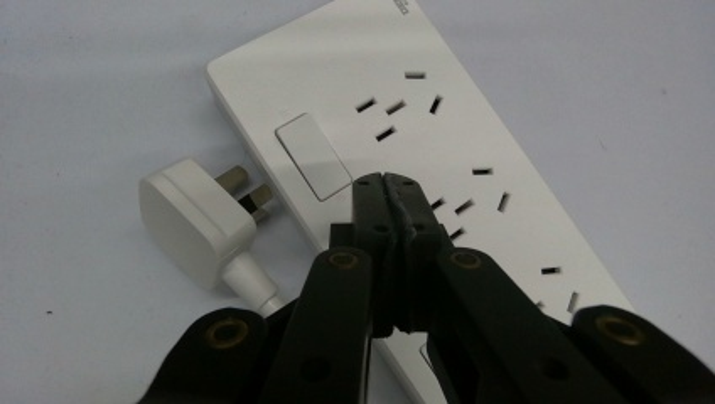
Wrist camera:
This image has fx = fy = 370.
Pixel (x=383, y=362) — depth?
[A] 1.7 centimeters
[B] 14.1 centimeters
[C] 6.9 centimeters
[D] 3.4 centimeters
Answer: B
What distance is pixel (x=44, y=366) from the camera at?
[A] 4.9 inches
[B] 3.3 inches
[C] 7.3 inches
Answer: A
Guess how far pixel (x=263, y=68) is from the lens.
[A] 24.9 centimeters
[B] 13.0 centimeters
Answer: B
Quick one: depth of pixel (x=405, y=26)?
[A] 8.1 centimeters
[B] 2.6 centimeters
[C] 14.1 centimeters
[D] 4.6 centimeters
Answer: C
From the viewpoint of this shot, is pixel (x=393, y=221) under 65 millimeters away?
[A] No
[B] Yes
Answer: A
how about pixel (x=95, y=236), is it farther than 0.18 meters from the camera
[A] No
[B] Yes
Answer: A
